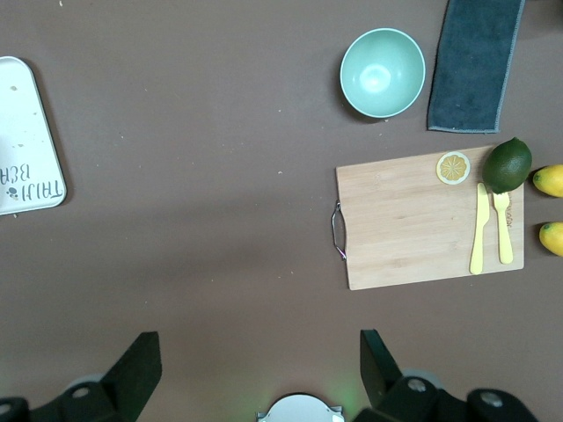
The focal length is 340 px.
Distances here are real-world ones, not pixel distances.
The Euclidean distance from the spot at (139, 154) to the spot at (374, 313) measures 54.0 cm.
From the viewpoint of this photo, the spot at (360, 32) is 57.0 cm away.
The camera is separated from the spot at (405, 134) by 60.1 cm.
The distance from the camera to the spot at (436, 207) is 61.7 cm.
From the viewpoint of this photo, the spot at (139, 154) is 61.8 cm away.
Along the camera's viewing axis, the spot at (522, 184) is 61.0 cm out.
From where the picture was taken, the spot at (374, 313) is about 67.2 cm away.
